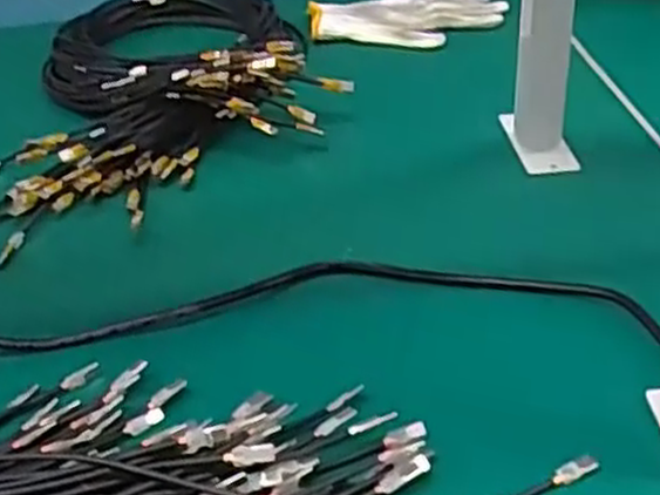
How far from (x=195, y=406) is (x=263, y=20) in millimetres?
544

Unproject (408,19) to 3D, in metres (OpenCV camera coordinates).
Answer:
(0.082, -0.237, 0.971)

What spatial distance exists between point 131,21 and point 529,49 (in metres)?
0.521

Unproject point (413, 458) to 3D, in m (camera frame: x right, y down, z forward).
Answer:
(0.040, 0.103, 0.456)

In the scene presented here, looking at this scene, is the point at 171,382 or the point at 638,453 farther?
the point at 171,382

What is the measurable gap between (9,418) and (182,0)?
0.663 m

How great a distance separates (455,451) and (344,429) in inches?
2.21

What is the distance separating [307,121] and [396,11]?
0.950 feet

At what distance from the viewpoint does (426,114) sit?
758 mm

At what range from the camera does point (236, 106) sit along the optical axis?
745 mm

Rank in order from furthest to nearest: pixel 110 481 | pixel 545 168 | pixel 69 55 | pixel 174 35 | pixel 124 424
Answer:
pixel 174 35
pixel 69 55
pixel 545 168
pixel 124 424
pixel 110 481

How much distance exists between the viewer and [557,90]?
68.5 cm

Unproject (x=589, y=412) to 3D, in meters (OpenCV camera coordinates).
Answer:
(0.135, 0.086, 0.491)

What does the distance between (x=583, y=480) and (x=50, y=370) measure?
1.000ft

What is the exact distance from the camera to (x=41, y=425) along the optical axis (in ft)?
1.652

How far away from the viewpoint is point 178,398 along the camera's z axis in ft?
1.698

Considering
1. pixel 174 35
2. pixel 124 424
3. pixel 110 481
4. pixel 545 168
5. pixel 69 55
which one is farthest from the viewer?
pixel 174 35

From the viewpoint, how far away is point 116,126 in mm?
784

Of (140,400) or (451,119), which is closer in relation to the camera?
(140,400)

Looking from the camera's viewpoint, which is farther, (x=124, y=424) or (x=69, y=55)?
(x=69, y=55)

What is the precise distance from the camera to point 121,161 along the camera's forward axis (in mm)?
737

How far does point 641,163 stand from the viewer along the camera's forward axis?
2.349 ft

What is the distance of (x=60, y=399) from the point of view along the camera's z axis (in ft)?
1.717
